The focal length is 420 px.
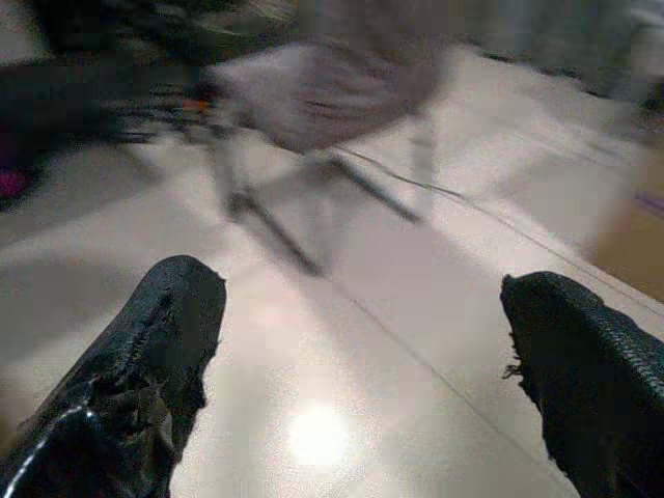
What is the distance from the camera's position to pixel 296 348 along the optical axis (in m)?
0.862

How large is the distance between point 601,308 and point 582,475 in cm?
2.8

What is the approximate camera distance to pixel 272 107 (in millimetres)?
803

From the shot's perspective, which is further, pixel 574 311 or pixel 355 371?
pixel 355 371

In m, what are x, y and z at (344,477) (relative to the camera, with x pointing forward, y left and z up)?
(0.707, -0.021, -0.394)

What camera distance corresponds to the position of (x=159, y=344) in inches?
2.61

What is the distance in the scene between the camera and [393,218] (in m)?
1.110

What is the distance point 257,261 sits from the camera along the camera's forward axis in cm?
100.6

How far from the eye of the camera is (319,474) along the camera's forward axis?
709 millimetres

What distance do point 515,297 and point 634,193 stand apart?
0.986 metres

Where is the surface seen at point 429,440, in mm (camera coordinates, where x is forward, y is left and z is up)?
(749, -173, -350)

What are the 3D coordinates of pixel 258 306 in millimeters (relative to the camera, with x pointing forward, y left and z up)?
(923, 161, -137)

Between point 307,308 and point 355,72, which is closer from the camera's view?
point 355,72

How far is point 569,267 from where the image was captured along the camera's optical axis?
995 millimetres

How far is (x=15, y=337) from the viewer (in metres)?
0.878

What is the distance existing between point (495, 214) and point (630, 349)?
3.698 feet

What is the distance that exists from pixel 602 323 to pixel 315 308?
0.864 metres

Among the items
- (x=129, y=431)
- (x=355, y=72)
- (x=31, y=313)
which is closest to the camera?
(x=129, y=431)

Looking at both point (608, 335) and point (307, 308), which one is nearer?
point (608, 335)

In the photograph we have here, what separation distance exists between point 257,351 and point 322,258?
10.68 inches

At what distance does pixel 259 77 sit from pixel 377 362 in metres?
0.630

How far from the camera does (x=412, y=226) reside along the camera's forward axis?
1089 millimetres

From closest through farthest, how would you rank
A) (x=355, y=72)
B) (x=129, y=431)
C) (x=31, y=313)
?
(x=129, y=431) → (x=355, y=72) → (x=31, y=313)
